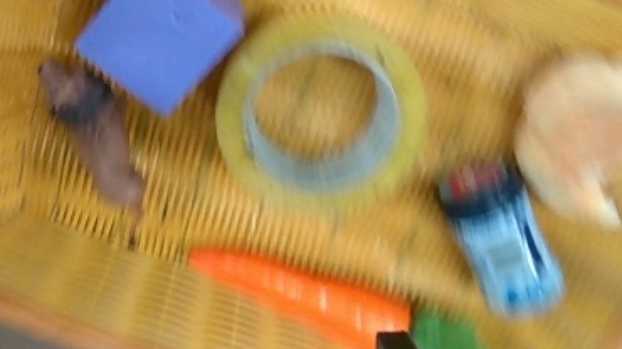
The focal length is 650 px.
Operator: If the camera image were accidentally flipped horizontally once, which side of the gripper would the tape be on, right or left?
Robot: Left.
Operator: Which direction, right or left, in the camera's frame, would you tell someone to slide the tape so it sits level with the gripper side to side?
Robot: Left.
